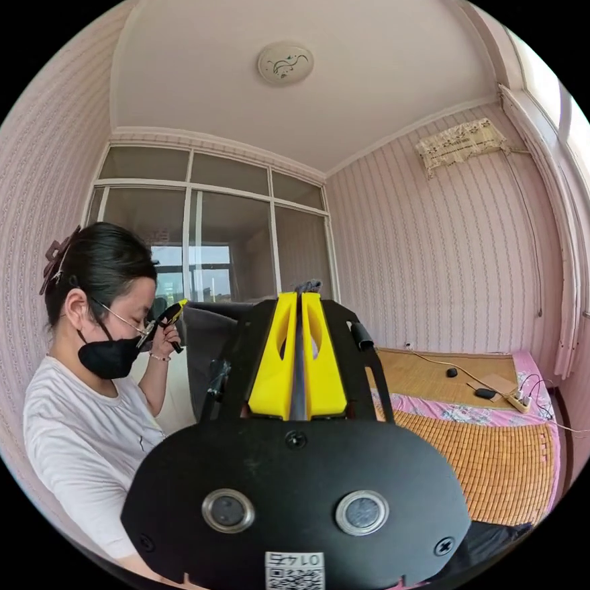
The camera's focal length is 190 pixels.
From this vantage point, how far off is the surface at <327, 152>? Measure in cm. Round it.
The surface at <327, 152> sits about 200 cm away.
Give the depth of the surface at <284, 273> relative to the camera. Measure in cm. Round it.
I'd say 216 cm.
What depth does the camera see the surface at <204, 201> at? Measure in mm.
About 1629 mm from the camera.
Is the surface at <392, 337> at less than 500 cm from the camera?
yes
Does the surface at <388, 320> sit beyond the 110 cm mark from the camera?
yes
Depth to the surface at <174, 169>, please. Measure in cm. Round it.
It's 141 cm away.
